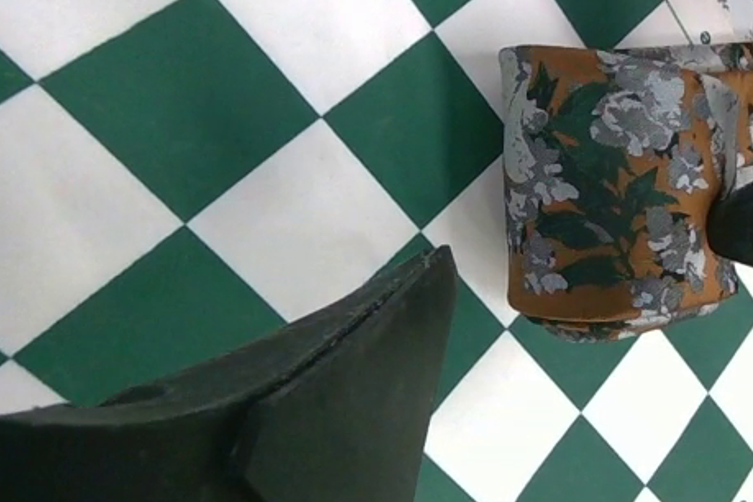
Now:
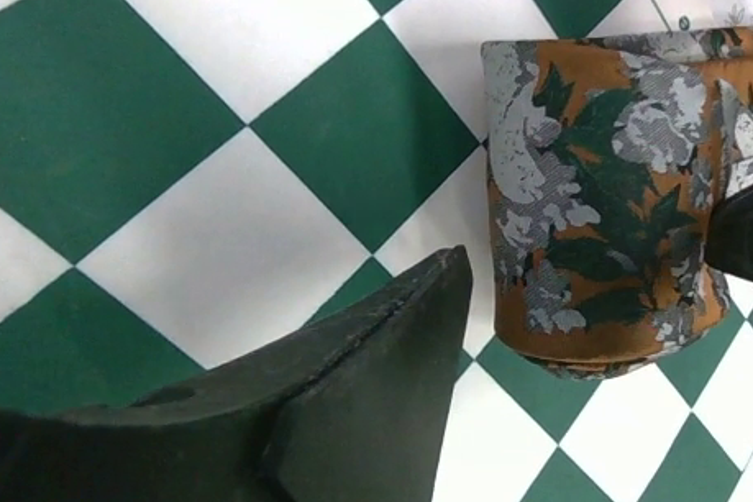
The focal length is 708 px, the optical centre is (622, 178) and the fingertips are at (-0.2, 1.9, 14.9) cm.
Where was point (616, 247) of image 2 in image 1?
[592, 219]
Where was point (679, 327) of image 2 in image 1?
[663, 298]
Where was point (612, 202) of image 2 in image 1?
[589, 180]
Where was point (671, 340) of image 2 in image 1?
[651, 309]
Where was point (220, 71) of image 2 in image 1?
[302, 72]
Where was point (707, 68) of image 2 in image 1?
[725, 77]
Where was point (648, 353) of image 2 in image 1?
[627, 318]
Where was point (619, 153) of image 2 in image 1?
[596, 138]
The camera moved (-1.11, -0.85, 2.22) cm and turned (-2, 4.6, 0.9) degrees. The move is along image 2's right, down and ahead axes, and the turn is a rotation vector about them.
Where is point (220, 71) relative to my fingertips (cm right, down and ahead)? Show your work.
Match in image 1: (302, 72)
Lens distortion: small
With the camera's turn undone = (302, 72) rotated by (2, -4.6, -0.9) degrees = (227, 47)
Parallax in y = 47 − 71 = -24 px
Pixels from centre = 47 − 178 = -131 px
Depth = (focal length × move down − pixels from centre × move ahead) ÷ parallax = (708 × (-0.85) − (-131) × 2.22) ÷ (-24) = (-601.8 − (-290.82)) ÷ (-24) = -310.98 ÷ (-24) = 13.0 cm
Right of the camera = (x − centre x) × depth ÷ focal length = (220 − 622) × 13.0 ÷ 708 = -7.4 cm
Down from the camera = (y − centre y) × depth ÷ focal length = (71 − 178) × 13.0 ÷ 708 = -2.0 cm
From the fingertips = (right, down, depth) − fingertips = (-7.4, -2.0, 13.0) − (-0.2, 1.9, 14.9) = (-7.2, -3.9, -1.9) cm
Between the fingers? no
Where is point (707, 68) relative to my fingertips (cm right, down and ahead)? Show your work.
Match in image 1: (725, 77)
Lens distortion: small
With the camera's turn undone = (725, 77) rotated by (2, -4.6, -0.9) degrees = (666, 51)
Parallax in x = 666 − 707 = -41 px
Pixels from centre = 666 − 622 = 44 px
Depth = (focal length × move right − pixels from centre × move ahead) ÷ parallax = (708 × (-1.11) − 44 × 2.22) ÷ (-41) = (-785.88 − 97.68) ÷ (-41) = -883.56 ÷ (-41) = 21.6 cm
Right of the camera = (x − centre x) × depth ÷ focal length = (707 − 622) × 21.6 ÷ 708 = 2.6 cm
Down from the camera = (y − centre y) × depth ÷ focal length = (68 − 178) × 21.6 ÷ 708 = -3.4 cm
From the fingertips = (right, down, depth) − fingertips = (2.6, -3.4, 21.6) − (-0.2, 1.9, 14.9) = (2.8, -5.3, 6.7) cm
Between the fingers? no
